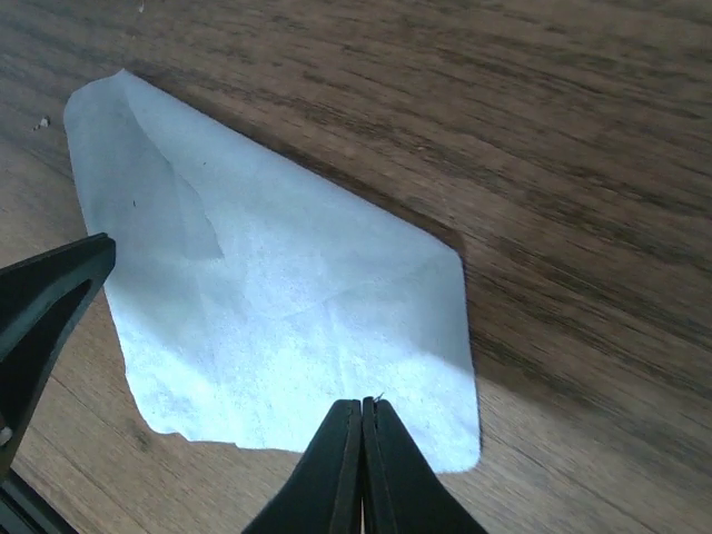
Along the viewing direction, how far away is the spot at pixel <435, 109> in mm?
From the look of it, the spot at pixel <435, 109> is 105 millimetres from the camera.
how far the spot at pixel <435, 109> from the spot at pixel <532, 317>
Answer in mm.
Measured point to point, the spot at pixel <435, 109> and the spot at pixel <532, 317> are 56 millimetres apart.
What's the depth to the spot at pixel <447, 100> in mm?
The camera is separated from the spot at pixel <447, 100> by 104 millimetres.
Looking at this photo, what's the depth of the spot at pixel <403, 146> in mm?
The distance from the camera to the spot at pixel <403, 146> is 110 millimetres.
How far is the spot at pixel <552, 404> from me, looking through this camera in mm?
The spot at pixel <552, 404> has a depth from the camera of 107 millimetres.
